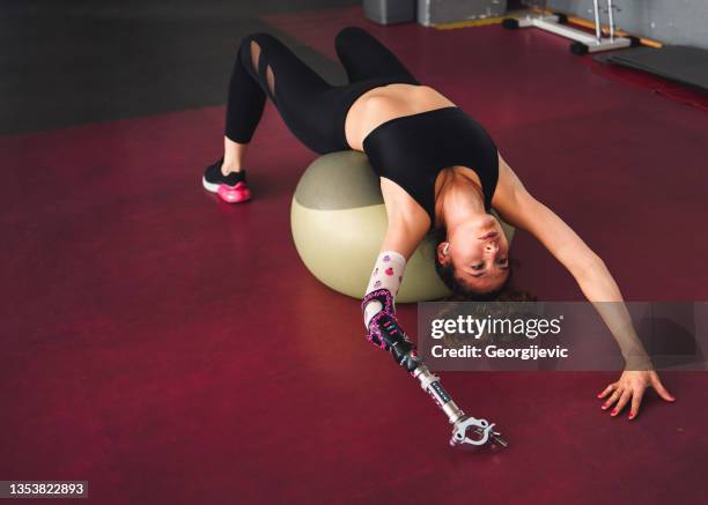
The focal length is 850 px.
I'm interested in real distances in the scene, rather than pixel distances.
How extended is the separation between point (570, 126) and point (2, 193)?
2.23 m

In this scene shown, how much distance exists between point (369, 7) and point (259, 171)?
236 cm

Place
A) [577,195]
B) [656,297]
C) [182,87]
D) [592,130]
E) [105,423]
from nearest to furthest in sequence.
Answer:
[105,423] → [656,297] → [577,195] → [592,130] → [182,87]

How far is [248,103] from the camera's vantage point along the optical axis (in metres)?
2.81

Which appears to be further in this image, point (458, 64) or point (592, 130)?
point (458, 64)

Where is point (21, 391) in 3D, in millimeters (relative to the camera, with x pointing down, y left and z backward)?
(331, 794, -2018)

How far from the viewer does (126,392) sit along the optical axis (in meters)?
2.02

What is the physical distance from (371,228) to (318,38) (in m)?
2.86

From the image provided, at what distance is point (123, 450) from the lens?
6.02 feet

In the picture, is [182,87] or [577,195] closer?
[577,195]

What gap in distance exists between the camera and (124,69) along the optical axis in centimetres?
433

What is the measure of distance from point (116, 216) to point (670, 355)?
1804 millimetres

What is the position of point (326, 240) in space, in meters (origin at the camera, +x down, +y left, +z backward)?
(-0.03, 0.07, -2.24)

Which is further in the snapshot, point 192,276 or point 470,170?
point 192,276

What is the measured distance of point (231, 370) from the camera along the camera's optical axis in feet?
6.86

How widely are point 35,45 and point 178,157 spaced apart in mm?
1937

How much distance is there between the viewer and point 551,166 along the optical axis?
313cm

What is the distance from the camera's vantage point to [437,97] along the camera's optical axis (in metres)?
2.33

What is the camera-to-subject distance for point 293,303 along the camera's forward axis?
2365 mm

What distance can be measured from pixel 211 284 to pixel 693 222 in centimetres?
153

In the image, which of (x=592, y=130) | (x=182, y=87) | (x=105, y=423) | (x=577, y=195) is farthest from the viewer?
(x=182, y=87)

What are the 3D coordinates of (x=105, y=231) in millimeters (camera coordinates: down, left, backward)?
(-68, 812, -2766)

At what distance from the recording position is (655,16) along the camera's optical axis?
4477 mm
